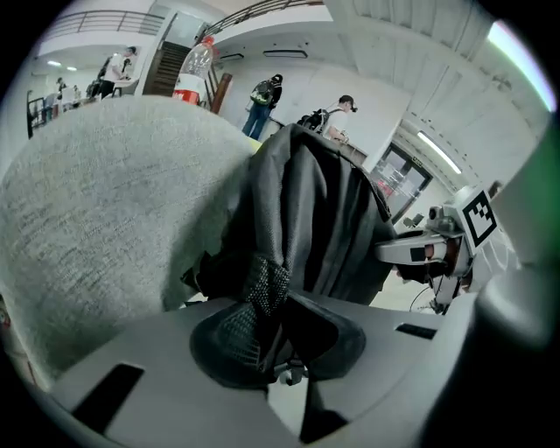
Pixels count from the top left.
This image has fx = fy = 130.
- Now find how far the spot at pixel (244,103) is from the spot at pixel (265,123).
A) 27.6 ft
B) 6.2 ft
C) 13.1 ft
- B
- Distance between the spot at pixel (352,131) and the spot at pixel (349,115) please
A) 1.2 ft
B) 0.7 ft
C) 3.0 ft
D) 1.9 ft
- A
- How far away does the spot at pixel (378,123) sit from the point where this was shot?
A) 5.6 ft
B) 1.4 ft
C) 2.8 ft
- A
- Can you tell how far the spot at pixel (349,115) is from the camera?
A) 13.3 ft
B) 6.3 ft
- B
- Tell me the distance from the viewpoint to the spot at pixel (385,264).
A) 0.6 ft
B) 0.9 ft
C) 0.2 ft
D) 0.3 ft
- A
